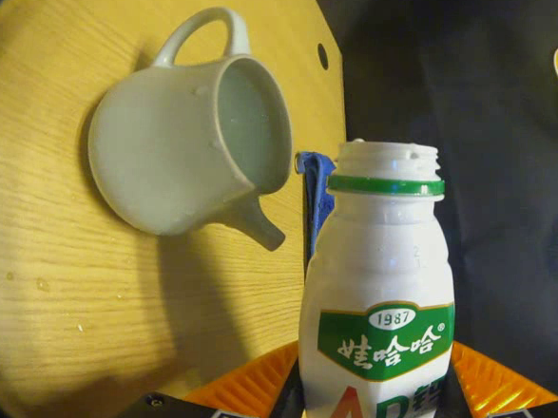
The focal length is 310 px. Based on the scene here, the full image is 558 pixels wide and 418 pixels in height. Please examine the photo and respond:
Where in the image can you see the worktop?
[45,282]

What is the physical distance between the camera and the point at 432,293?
7.4cm

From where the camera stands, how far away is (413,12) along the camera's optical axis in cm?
43.2

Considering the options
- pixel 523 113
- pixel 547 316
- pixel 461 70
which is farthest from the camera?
pixel 461 70

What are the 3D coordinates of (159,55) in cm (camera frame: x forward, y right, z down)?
(12.5, -6.6, -8.3)

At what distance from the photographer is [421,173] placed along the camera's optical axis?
75 millimetres

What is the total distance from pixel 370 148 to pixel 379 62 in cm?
53.9

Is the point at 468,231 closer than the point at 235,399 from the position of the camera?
No

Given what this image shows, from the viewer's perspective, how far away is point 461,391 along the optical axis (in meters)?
0.069

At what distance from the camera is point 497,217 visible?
34.5 cm

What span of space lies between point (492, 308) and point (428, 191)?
39.1cm

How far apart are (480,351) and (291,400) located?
399mm

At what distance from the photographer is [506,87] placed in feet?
1.199

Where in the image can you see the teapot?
[187,149]

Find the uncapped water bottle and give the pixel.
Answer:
(377, 311)

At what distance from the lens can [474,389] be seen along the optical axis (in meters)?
0.068

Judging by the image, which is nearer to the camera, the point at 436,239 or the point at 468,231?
the point at 436,239

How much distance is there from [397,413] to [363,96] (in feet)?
1.791

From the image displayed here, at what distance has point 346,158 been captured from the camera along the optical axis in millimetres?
84

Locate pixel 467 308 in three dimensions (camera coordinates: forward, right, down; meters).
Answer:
(0.345, 0.257, 0.164)
